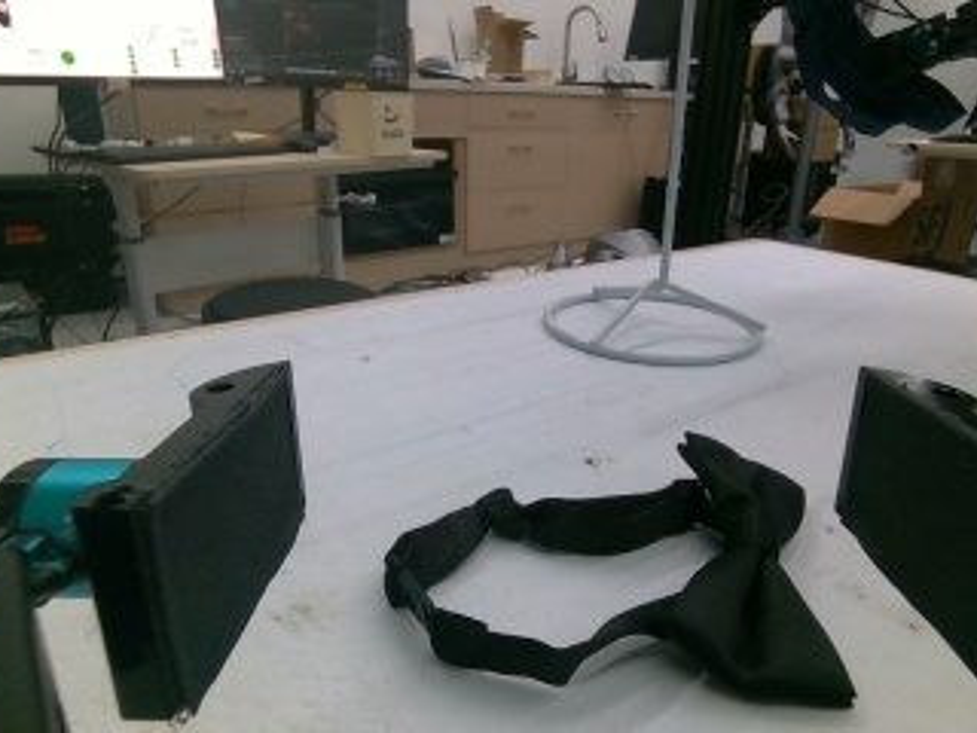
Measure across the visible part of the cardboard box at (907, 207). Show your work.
Physical span ≈ 51.4 cm
Edges: (821, 197), (976, 216)
Span in the image = sqrt((976 - 821)^2 + (216 - 197)^2) = 156 px
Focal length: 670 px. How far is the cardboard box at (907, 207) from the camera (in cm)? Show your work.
Depth = focal length * physical span / span in the image = 670 * 51.4 / 156 = 220.8 cm
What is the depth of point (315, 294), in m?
1.25
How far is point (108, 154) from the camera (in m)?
1.34
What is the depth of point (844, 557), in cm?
21.4
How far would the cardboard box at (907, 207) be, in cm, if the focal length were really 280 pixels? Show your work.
Depth = focal length * physical span / span in the image = 280 * 51.4 / 156 = 92.3 cm
